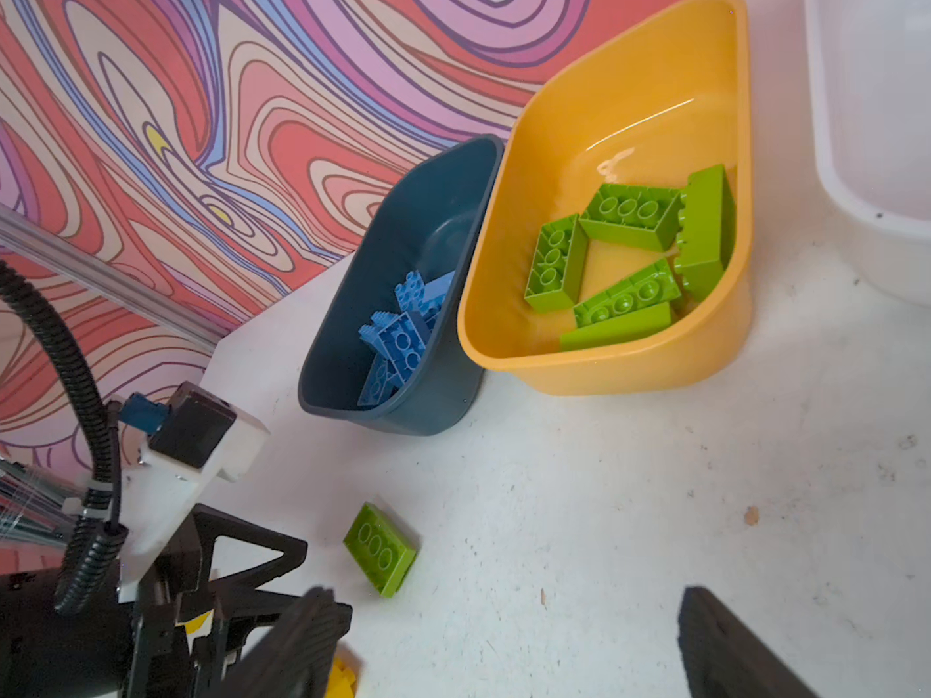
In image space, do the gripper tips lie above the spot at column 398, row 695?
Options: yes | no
yes
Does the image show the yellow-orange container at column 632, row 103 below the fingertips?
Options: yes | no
no
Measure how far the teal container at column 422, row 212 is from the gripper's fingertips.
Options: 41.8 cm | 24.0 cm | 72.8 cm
41.8 cm
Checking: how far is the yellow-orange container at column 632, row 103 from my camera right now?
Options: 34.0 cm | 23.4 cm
34.0 cm
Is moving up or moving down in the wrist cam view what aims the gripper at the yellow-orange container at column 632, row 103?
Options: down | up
up
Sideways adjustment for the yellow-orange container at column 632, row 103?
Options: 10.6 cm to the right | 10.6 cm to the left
10.6 cm to the right
